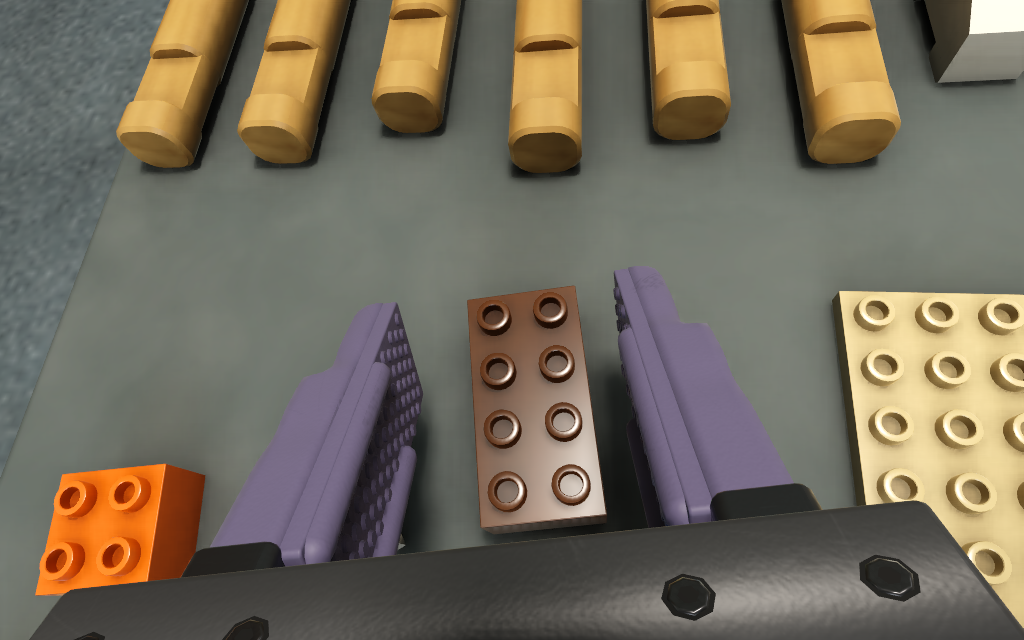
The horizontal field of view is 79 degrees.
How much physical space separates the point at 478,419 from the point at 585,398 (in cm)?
2.9

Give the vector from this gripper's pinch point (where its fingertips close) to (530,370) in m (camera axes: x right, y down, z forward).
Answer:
(0.005, 0.010, 0.016)

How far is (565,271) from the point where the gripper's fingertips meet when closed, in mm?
55

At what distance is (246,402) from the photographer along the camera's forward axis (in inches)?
7.81

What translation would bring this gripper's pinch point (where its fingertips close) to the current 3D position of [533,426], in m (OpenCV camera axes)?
(0.005, 0.024, 0.010)

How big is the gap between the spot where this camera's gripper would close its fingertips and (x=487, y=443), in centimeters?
3.1

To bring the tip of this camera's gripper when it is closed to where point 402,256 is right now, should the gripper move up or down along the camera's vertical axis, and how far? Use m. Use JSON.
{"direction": "up", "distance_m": 0.025}

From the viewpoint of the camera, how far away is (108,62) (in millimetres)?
1435

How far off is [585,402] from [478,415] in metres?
0.029

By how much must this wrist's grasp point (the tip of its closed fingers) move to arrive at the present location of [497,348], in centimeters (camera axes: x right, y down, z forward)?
(-0.4, 0.4, 2.0)

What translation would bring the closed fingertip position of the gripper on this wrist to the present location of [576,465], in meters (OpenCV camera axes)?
(0.016, 0.032, 0.000)

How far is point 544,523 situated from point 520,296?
0.205ft

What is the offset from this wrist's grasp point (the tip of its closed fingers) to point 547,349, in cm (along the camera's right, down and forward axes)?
(0.9, 0.4, 1.3)

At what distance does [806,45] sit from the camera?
0.665 feet

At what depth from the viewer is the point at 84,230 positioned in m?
1.241

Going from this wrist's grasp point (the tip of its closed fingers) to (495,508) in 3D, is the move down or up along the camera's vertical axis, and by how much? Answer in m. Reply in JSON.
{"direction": "down", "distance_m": 0.044}

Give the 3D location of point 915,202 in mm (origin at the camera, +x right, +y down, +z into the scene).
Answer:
(126, -37, 194)

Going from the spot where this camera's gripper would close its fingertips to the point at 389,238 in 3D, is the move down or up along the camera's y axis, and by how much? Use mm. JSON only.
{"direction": "up", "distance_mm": 32}

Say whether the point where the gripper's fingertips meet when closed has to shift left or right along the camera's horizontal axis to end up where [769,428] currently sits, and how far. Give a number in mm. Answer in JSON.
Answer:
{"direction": "right", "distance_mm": 72}

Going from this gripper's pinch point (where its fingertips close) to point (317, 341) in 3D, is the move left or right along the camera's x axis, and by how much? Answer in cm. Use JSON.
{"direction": "left", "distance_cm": 6.4}
